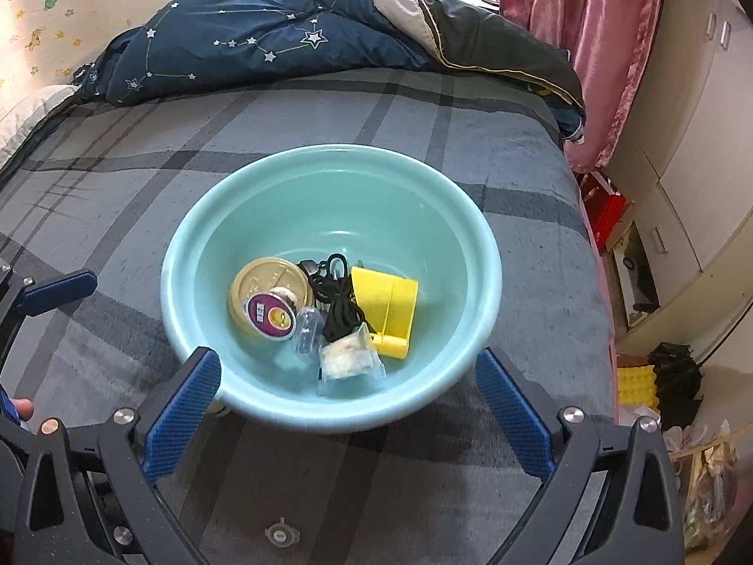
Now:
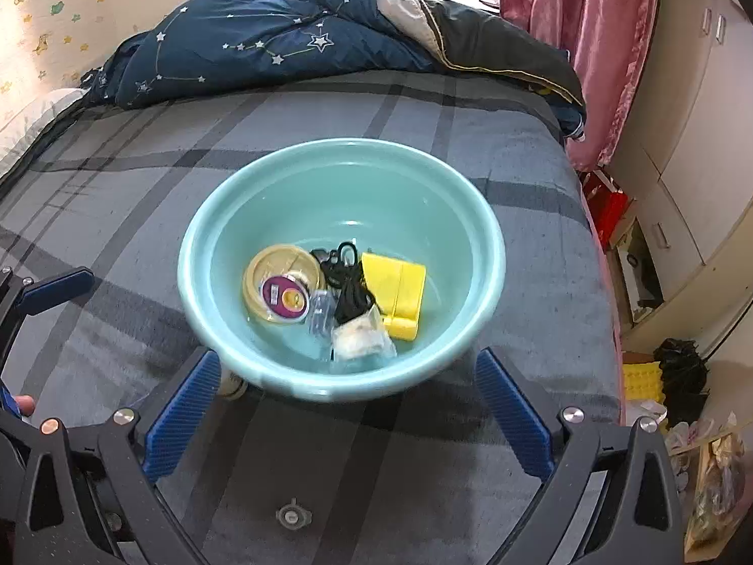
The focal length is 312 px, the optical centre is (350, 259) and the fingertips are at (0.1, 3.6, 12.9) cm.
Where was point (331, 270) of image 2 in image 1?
[320, 284]
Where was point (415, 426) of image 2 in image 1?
[405, 447]
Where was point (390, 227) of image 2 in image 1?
[382, 238]
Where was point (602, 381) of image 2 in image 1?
[596, 401]
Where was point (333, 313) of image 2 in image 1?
[321, 330]
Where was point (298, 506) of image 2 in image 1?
[286, 525]
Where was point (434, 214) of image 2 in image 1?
[428, 225]
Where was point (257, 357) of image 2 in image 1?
[240, 379]
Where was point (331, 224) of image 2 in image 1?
[321, 234]
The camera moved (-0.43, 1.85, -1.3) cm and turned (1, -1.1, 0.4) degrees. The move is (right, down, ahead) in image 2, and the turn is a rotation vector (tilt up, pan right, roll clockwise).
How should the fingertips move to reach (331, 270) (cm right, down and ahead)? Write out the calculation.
In image 1: (320, 284)
Lens distortion: small
With the camera's turn undone = (320, 284) rotated by (-1, 1.1, -0.4) degrees = (326, 290)
Disparity in y = 290 - 270 = 20 px
Pixels from centre = 290 - 259 = 31 px
Depth = (focal length · move down - pixels from centre · move ahead) / disparity = (312 · 1.85 - 31 · (-1.3)) / 20 = (577.2 - (-40.3)) / 20 = 617.5 / 20 = 30.9 cm
Right of the camera = (x - centre x) · depth / focal length = (331 - 350) · 30.9 / 312 = -1.9 cm
Down from the camera = (y - centre y) · depth / focal length = (270 - 259) · 30.9 / 312 = 1.1 cm
From the fingertips = (right, down, depth) - fingertips = (-1.9, 1.1, 30.9) - (0.1, 3.6, 12.9) = (-2.0, -2.5, 18.0) cm
Is that point where the fingertips would close? no
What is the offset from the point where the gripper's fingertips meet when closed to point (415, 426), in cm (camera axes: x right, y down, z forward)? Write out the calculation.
In image 1: (405, 447)
Lens distortion: too large to triangulate
Estimated depth ≈ 22.4 cm
Right of the camera ≈ 5.3 cm
Down from the camera ≈ 13.5 cm
From the fingertips = (right, down, depth) - fingertips = (5.3, 13.5, 22.4) - (0.1, 3.6, 12.9) = (5.2, 9.9, 9.5) cm
Is that point where the fingertips would close? no
